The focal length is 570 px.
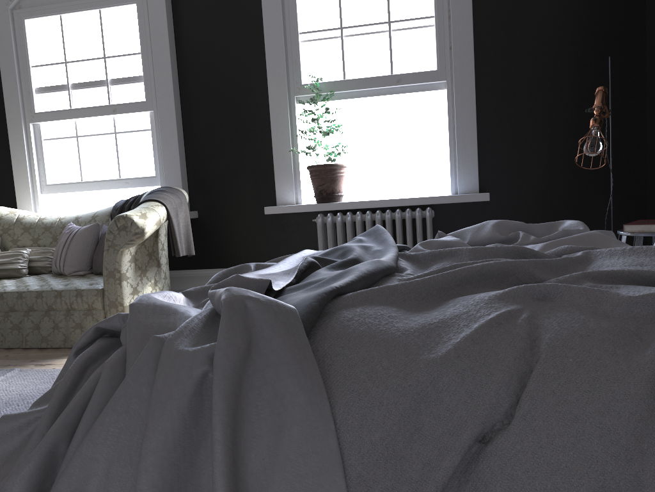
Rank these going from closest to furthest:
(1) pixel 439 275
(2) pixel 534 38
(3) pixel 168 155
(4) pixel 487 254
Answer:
(1) pixel 439 275, (4) pixel 487 254, (2) pixel 534 38, (3) pixel 168 155

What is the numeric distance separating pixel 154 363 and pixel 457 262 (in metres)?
1.21

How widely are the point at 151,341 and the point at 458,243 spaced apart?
1.49 meters

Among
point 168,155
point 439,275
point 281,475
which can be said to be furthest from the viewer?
point 168,155

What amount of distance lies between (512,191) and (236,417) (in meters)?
4.40

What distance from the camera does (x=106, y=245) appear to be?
402 centimetres

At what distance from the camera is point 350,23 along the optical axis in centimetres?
506

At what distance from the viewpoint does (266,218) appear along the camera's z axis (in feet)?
18.1

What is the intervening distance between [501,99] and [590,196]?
1.14 m

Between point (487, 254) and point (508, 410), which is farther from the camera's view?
point (487, 254)

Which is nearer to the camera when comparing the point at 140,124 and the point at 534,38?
the point at 534,38

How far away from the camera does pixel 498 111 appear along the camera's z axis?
498 cm

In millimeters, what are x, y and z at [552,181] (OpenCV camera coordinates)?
(1975, -662, 4968)

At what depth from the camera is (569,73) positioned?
4841 mm

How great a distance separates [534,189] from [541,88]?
861 mm

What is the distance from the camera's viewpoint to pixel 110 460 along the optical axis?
116cm

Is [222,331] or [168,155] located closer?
[222,331]

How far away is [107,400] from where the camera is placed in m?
1.27

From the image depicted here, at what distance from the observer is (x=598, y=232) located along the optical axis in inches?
83.2

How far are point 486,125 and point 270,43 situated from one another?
2080 millimetres

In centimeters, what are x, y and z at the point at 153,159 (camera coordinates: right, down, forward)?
(-173, -97, 562)

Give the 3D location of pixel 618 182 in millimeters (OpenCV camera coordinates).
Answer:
(2500, -638, 4866)

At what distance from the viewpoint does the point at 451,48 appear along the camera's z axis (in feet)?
16.1
